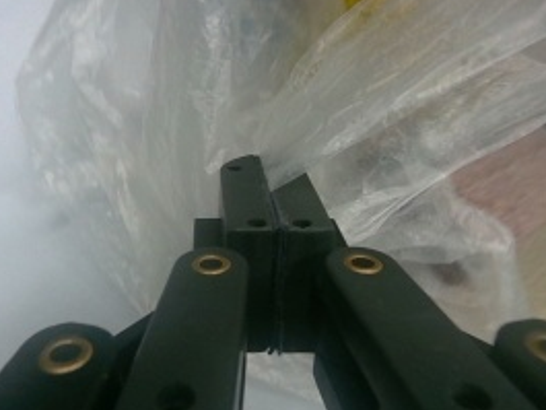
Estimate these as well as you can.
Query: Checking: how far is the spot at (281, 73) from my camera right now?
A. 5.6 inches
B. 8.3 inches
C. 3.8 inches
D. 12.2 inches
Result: A.
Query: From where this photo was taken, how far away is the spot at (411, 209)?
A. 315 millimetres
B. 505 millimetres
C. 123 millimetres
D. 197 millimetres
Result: C.
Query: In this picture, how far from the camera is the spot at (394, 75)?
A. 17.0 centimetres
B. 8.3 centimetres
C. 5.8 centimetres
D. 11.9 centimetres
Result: D.
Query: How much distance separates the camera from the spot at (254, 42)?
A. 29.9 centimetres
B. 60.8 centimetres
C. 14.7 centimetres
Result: C.
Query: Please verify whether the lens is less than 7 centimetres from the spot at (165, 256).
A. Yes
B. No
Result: B.
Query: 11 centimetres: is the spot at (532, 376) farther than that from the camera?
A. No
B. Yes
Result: A.
